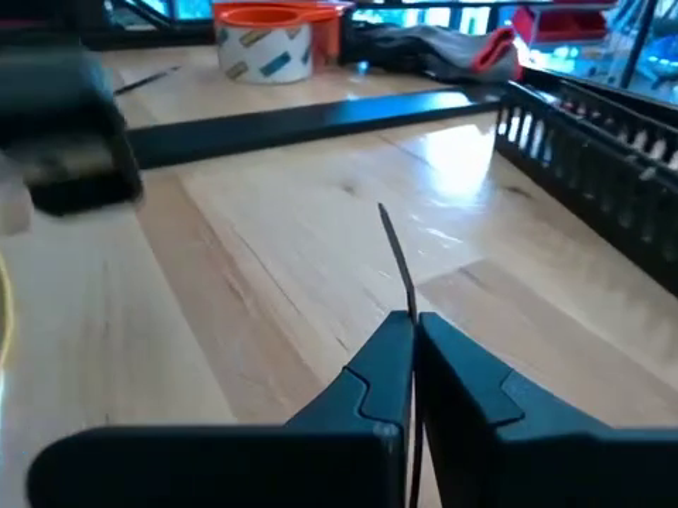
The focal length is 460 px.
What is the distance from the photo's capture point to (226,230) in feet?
0.758

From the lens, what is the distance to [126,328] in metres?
0.174

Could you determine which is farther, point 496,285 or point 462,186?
point 462,186

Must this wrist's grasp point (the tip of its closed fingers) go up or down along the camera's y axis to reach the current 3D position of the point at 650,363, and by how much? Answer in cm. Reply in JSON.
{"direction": "down", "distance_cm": 2.2}

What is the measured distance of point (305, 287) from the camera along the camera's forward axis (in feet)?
0.640

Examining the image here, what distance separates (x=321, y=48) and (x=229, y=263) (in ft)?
1.155

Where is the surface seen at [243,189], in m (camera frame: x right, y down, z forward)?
(-0.054, -0.037, 0.268)

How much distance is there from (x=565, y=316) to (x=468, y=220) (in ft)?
0.261

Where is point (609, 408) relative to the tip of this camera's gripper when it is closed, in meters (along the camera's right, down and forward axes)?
(0.070, 0.032, 0.036)

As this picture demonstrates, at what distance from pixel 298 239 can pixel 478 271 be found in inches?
3.39

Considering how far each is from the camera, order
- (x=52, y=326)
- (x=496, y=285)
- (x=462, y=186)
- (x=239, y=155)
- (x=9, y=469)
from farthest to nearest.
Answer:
(x=239, y=155) → (x=462, y=186) → (x=496, y=285) → (x=52, y=326) → (x=9, y=469)

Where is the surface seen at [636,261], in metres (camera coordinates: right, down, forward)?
(0.143, 0.004, 0.211)

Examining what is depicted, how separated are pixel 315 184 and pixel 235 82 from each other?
23.2 cm

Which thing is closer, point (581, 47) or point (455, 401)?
point (455, 401)

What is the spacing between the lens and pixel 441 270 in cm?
20.7

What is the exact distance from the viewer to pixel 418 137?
0.345 metres

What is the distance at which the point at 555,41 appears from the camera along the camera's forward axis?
3.591 meters

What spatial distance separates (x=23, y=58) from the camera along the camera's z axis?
0.114 meters

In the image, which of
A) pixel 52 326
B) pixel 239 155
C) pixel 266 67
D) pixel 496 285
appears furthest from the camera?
pixel 266 67

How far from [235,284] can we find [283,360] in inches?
1.92

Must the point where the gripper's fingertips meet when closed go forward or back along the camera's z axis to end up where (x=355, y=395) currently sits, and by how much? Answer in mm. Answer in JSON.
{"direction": "back", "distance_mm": 43}

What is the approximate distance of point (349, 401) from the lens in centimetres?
6.3

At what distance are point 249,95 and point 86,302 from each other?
0.930ft

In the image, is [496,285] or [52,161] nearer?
[52,161]

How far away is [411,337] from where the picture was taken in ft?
0.286

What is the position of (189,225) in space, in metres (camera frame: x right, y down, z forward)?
(-0.074, -0.014, 0.234)

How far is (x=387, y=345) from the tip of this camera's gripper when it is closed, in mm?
27
